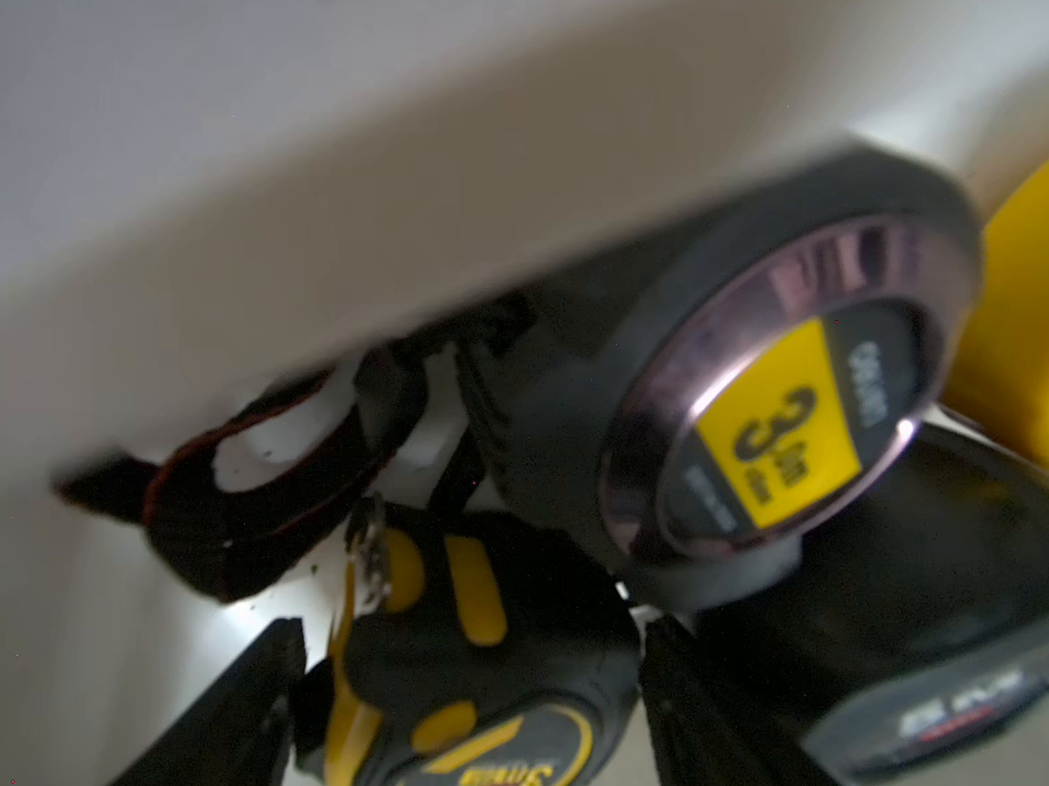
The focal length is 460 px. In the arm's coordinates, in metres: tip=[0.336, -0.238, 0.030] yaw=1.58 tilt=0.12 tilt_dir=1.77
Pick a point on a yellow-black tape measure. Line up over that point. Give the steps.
Yellow-black tape measure: pixel (486, 710)
Where the gripper would land: (475, 633)
Error right in the image ≈ 0.000 m
Error up in the image ≈ 0.010 m (measured parallel to the ground, though from here the point appears below the landing spot)
Image right, in the arm's axes = (cos(yaw), sin(yaw)) = (cos(1.58), sin(1.58)) = (-0.009, 1.000)
Image up, in the arm's axes = (-sin(yaw), cos(yaw)) = (-1.000, -0.009)
Move = error right × image right + error up × image up = 0.000 × (-0.009, 1.000) + 0.010 × (-1.000, -0.009) = (-0.010, 0.000) m
Target = tip + move = (0.336, -0.238) + (-0.010, 0.000) = (0.326, -0.238) m
Length of the move = √((-0.010)² + 0.000²) = 0.010 m
Lined up to begin with (within 0.02 m)? 0.010 < 0.02, so yes
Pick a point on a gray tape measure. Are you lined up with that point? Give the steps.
Gray tape measure: pixel (774, 430)
Where the gripper would land: (475, 633)
Error right in the image ≈ 0.032 m
Error up in the image ≈ 0.060 m
Image right, in the arm's axes = (cos(yaw), sin(yaw)) = (cos(1.58), sin(1.58)) = (-0.009, 1.000)
Image up, in the arm's axes = (-sin(yaw), cos(yaw)) = (-1.000, -0.009)
Move = error right × image right + error up × image up = 0.032 × (-0.009, 1.000) + 0.060 × (-1.000, -0.009) = (-0.060, 0.031) m
Target = tip + move = (0.336, -0.238) + (-0.060, 0.031) = (0.276, -0.207) m
Length of the move = √((-0.060)² + 0.031²) = 0.068 m
Lined up (within 0.02 m)? 0.068 ≥ 0.02, so no
